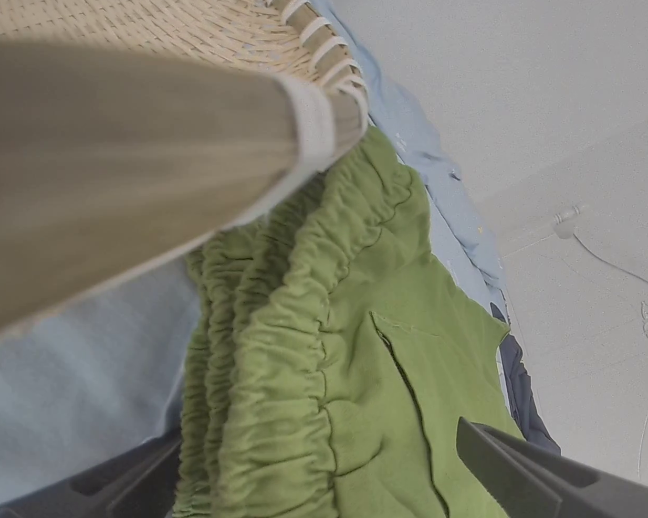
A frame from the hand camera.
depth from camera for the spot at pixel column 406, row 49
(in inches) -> 46.6 inches.
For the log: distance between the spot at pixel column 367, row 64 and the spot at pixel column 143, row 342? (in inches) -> 24.0 inches.
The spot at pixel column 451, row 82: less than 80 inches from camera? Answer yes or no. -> Yes.
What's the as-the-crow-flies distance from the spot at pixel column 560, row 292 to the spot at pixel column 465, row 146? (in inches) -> 39.2 inches.
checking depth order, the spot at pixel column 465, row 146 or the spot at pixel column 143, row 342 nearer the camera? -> The spot at pixel column 143, row 342.
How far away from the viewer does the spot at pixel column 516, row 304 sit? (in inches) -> 40.5 inches.
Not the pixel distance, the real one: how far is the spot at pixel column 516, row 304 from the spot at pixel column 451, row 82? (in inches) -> 46.3 inches.
